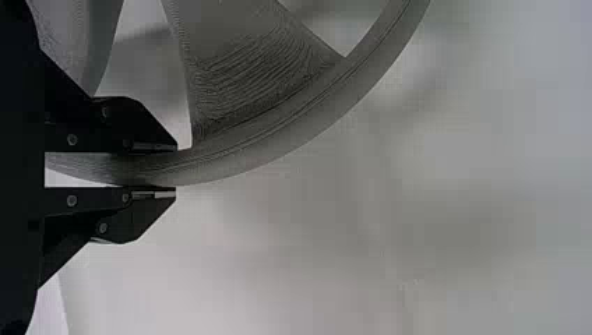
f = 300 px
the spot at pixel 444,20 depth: 216 mm
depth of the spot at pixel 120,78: 236 mm
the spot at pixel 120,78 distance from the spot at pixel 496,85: 282 mm
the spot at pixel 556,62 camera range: 210 mm
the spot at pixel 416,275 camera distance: 208 mm
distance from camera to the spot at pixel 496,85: 212 mm
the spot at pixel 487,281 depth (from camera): 205 mm
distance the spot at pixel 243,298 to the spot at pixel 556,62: 278 mm
